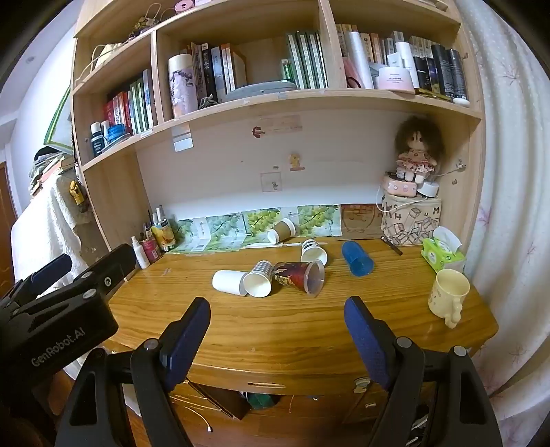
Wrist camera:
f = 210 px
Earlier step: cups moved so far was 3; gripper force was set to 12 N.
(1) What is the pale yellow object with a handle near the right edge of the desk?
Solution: A mug
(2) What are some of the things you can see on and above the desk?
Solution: Cups, a mug, tissues, books, a doll
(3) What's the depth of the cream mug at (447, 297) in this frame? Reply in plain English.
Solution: The distance from the camera to the cream mug at (447, 297) is 0.328 m.
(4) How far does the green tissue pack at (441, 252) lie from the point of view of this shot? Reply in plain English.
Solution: The camera sees the green tissue pack at (441, 252) at a depth of 0.465 m.
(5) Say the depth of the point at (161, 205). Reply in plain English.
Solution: The point at (161, 205) lies at roughly 0.815 m from the camera.
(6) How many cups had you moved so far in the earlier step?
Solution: You had moved 3 cups so far.
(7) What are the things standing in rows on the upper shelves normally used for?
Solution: Reading
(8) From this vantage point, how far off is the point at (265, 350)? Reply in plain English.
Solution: In this image, the depth of the point at (265, 350) is roughly 0.390 m.
